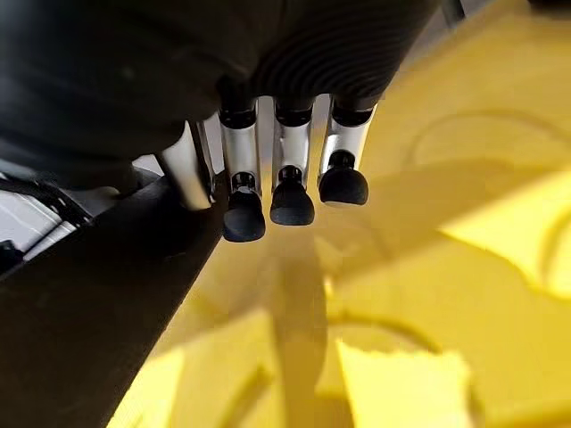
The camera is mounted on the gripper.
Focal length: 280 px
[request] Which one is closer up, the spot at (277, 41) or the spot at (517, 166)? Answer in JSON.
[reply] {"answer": "spot at (277, 41)"}
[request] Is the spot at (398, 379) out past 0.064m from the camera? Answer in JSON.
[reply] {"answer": true}
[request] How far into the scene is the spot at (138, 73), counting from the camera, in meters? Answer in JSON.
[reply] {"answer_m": 0.049}
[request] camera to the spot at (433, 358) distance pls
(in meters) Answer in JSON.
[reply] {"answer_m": 0.147}
